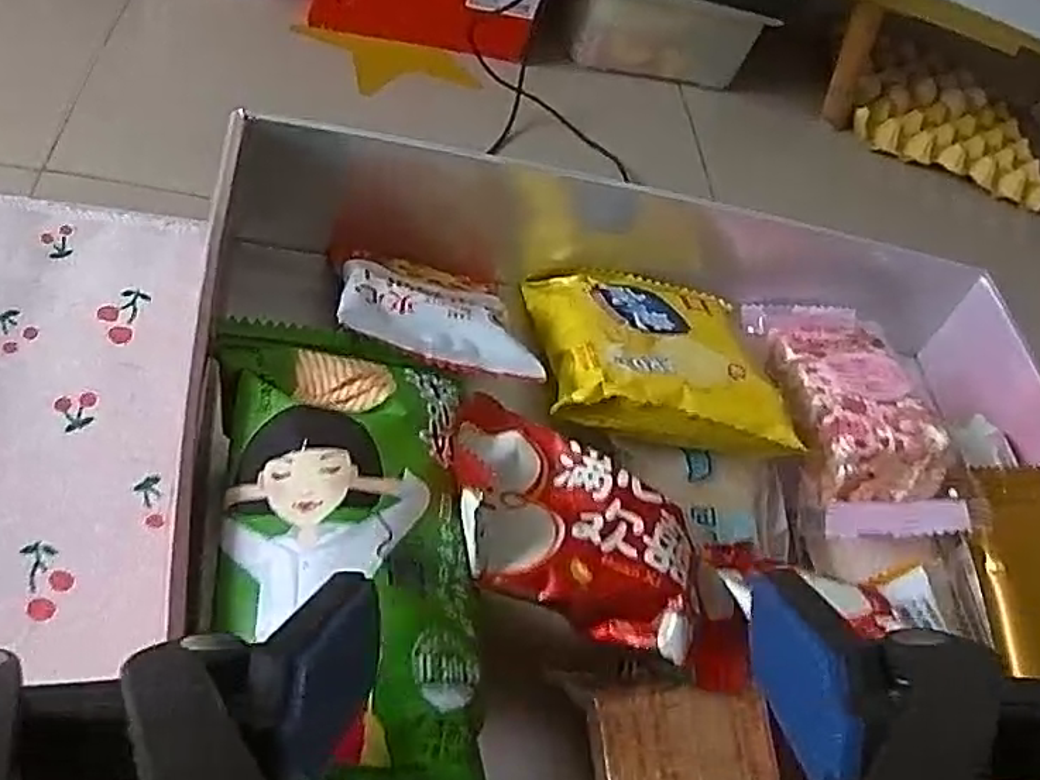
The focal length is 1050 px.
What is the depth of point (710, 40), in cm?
105.6
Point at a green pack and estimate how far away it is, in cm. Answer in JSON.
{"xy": [335, 502], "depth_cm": 18.4}
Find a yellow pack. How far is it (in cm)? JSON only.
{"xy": [658, 354], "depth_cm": 25.7}
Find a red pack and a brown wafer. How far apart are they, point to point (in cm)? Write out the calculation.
Red pack: pixel (587, 516), depth ≈ 20.4 cm
Brown wafer: pixel (685, 779), depth ≈ 18.7 cm
Gap across the image ≈ 5.2 cm
Depth gap = 20.4 - 18.7 = 1.7 cm
Straight-line distance = sqrt(gap across the image^2 + depth gap^2) = sqrt(5.2^2 + 1.7^2) = 5.5 cm
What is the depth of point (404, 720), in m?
0.163
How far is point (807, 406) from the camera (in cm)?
27.1
